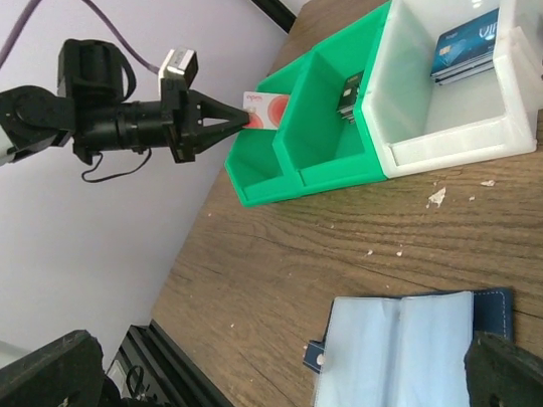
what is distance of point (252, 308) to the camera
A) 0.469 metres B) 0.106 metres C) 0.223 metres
A
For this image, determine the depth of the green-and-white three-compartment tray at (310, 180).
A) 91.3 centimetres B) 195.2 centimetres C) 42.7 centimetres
C
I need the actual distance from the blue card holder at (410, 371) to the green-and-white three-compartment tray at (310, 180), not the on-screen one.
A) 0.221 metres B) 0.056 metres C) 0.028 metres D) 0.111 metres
A
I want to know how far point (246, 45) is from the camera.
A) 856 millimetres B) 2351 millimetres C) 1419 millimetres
A
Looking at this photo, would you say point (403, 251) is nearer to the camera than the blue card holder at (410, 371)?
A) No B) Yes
A
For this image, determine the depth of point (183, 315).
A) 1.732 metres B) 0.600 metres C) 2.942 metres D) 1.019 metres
B
